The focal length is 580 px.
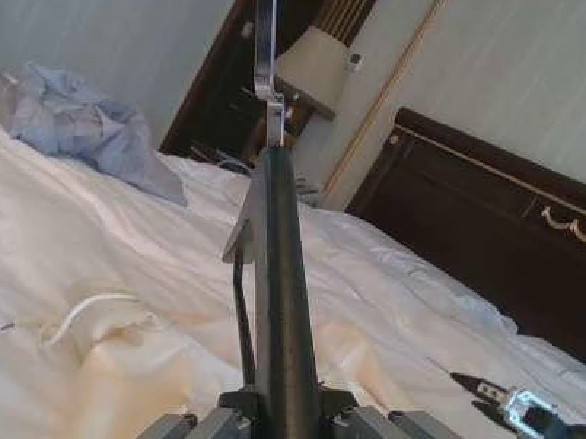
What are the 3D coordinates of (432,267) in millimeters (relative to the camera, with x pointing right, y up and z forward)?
(513, -182, 2156)

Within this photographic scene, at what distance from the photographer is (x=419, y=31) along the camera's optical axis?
110.57 inches

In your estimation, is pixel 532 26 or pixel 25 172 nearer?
pixel 25 172

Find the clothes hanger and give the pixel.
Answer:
(282, 280)

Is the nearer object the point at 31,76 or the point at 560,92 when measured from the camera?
the point at 31,76

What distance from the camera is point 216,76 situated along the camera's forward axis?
3884 millimetres

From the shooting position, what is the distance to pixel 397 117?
265.2 cm

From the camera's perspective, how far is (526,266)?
6.934 feet

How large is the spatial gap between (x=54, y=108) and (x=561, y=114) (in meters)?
1.888

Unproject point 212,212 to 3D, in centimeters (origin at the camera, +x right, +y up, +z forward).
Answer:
(-18.4, 1.5, 132.1)

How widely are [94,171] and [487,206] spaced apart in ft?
5.486

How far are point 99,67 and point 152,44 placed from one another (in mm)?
370

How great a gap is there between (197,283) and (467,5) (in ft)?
7.736

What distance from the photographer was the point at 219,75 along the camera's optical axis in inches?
152.84

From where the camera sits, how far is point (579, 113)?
2.217 meters

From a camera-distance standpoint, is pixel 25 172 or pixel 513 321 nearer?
pixel 25 172

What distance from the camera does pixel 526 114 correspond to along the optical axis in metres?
2.345

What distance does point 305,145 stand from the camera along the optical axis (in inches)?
121.35
